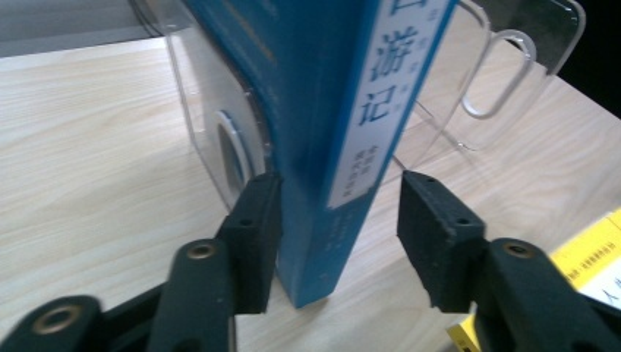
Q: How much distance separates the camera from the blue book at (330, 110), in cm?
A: 9.5
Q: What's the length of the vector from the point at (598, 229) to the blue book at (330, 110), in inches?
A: 7.5
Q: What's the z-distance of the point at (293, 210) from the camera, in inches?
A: 5.2
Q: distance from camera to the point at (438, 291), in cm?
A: 7.3
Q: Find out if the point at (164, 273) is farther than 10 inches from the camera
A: No
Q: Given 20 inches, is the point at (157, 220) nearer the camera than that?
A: Yes
